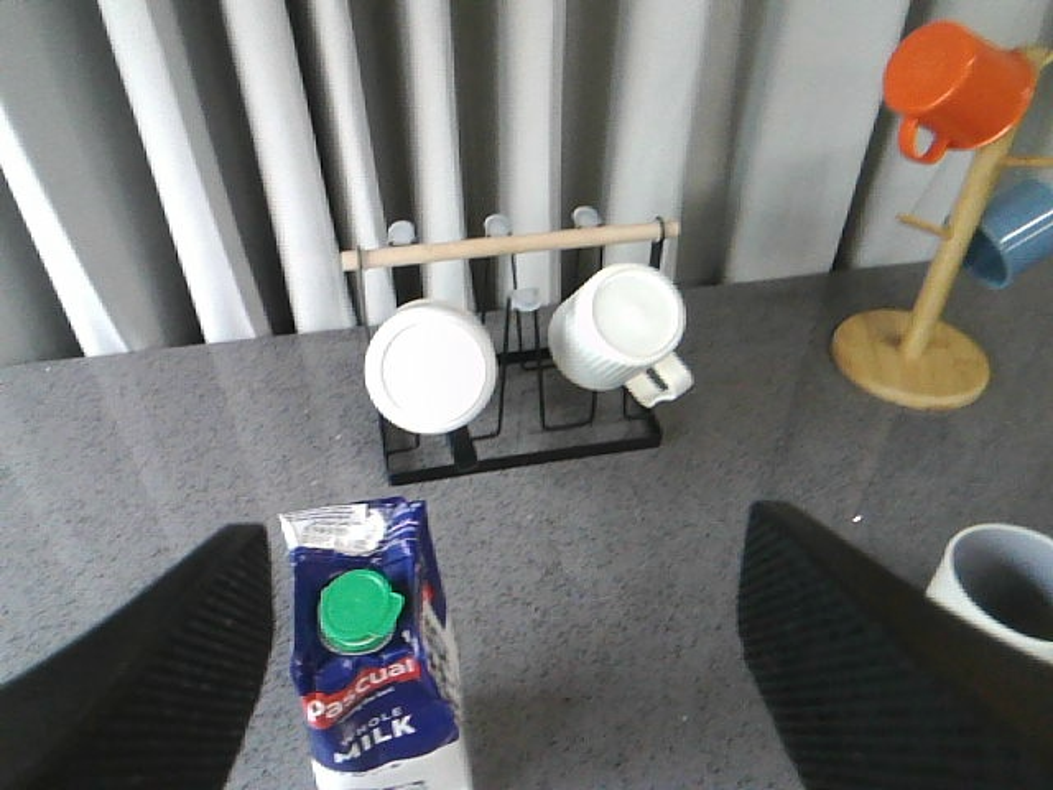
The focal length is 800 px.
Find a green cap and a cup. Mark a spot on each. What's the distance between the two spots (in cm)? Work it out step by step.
Green cap: pixel (359, 608), depth ≈ 33.3 cm
Cup: pixel (956, 86), depth ≈ 53.5 cm
Offset in the image plane ≈ 45.0 cm
Depth offset = 53.5 - 33.3 = 20.2 cm
Straight-line distance = sqrt(offset in the image plane^2 + depth offset^2) = sqrt(45.0^2 + 20.2^2) = 49.3 cm
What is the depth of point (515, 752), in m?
0.481
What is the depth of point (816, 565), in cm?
9.0
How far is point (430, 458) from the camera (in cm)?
64.3
